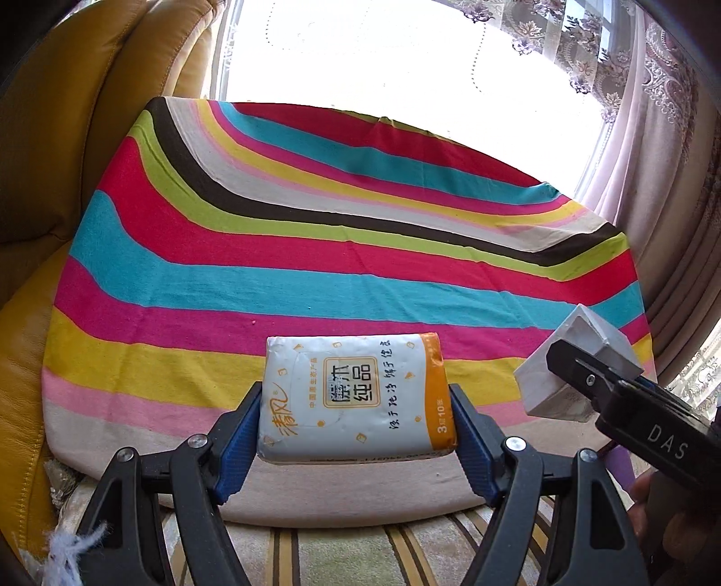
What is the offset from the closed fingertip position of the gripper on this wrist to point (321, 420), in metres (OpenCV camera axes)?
(-0.012, 0.003, -0.039)

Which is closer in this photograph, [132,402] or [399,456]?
[399,456]

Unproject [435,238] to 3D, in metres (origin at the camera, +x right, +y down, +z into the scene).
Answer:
(0.119, -0.110, 0.396)

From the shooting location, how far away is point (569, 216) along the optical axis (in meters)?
0.48

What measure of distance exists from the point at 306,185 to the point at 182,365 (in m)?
0.36

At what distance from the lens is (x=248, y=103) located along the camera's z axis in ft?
1.35

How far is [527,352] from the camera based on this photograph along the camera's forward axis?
0.25 metres

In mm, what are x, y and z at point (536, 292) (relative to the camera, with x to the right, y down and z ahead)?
(273, -30, 357)

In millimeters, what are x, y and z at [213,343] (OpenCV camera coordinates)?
(-105, 23, 187)

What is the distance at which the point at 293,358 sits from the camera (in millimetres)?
106

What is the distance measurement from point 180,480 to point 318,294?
20.6 cm

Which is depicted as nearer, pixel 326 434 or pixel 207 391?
pixel 326 434

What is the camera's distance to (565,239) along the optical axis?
0.45m

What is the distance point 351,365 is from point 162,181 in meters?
0.30

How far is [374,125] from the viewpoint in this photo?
0.48 m

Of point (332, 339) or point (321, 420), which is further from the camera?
point (332, 339)

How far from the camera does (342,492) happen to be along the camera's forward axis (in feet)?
0.44

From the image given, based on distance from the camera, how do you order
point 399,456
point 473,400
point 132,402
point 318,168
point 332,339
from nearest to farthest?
point 399,456, point 332,339, point 132,402, point 473,400, point 318,168

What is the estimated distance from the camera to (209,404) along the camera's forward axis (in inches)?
6.02

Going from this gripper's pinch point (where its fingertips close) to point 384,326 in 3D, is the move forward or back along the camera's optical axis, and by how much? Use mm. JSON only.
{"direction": "forward", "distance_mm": 107}

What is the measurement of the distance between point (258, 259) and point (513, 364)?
0.27 meters

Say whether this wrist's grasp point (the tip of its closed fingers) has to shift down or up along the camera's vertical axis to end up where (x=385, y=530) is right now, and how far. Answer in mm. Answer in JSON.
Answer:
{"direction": "down", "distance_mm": 92}

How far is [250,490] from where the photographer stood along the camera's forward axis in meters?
0.12

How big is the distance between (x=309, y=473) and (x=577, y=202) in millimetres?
755

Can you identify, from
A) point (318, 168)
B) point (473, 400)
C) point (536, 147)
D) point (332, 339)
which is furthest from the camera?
point (536, 147)

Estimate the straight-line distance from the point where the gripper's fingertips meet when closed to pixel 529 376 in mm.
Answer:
100

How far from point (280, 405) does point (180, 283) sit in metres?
0.19
